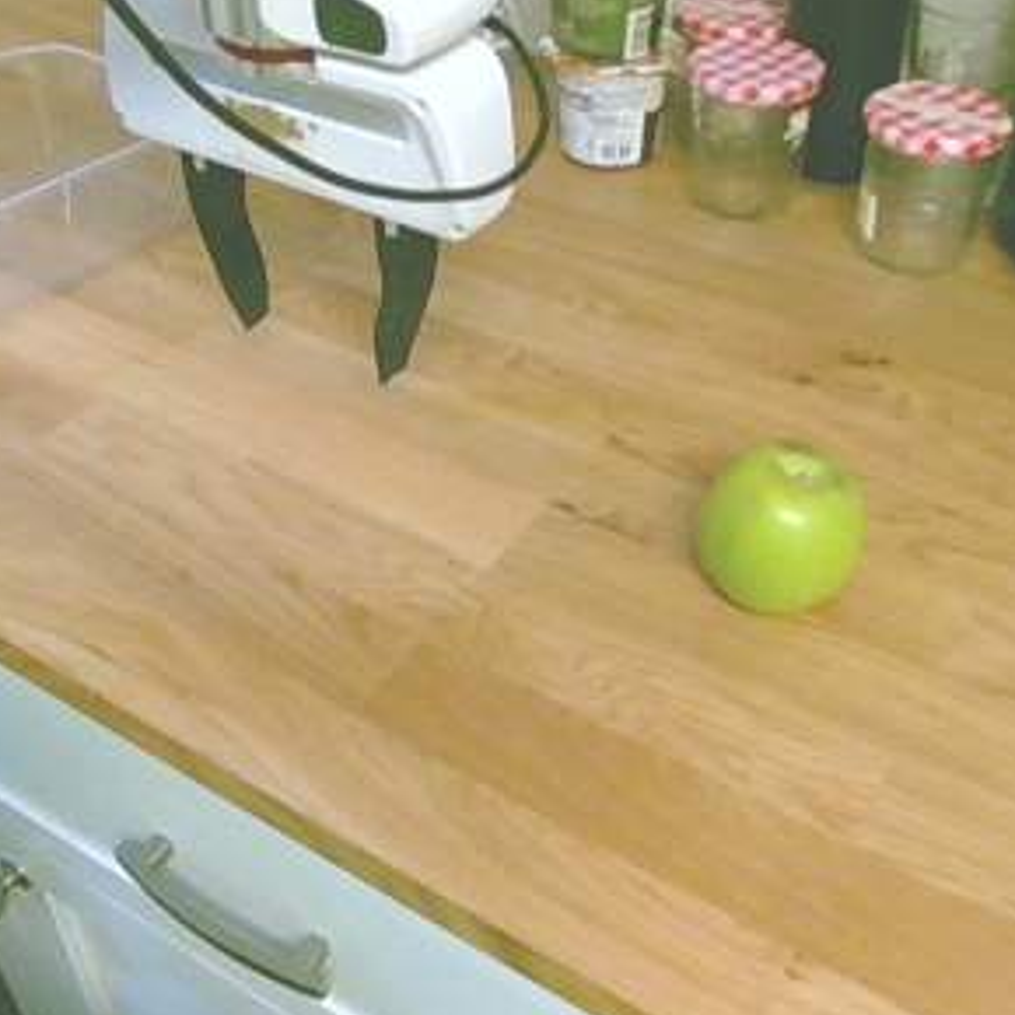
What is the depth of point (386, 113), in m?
0.55
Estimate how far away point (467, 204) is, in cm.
55.0
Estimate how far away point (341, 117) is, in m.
0.56
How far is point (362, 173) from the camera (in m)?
0.57
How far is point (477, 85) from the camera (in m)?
0.54
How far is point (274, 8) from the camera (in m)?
0.52
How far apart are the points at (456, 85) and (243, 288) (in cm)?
19.0
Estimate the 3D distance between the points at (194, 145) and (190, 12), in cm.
8.6
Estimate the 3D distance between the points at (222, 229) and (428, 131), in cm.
16.0
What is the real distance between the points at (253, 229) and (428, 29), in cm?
18.7
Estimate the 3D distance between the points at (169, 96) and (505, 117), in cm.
16.1
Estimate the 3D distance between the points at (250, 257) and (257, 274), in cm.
1.2
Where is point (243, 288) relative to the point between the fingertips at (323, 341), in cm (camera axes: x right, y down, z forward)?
-3.9, -2.5, -0.4
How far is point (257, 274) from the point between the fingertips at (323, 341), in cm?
4.7
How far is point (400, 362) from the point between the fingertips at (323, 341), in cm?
5.0
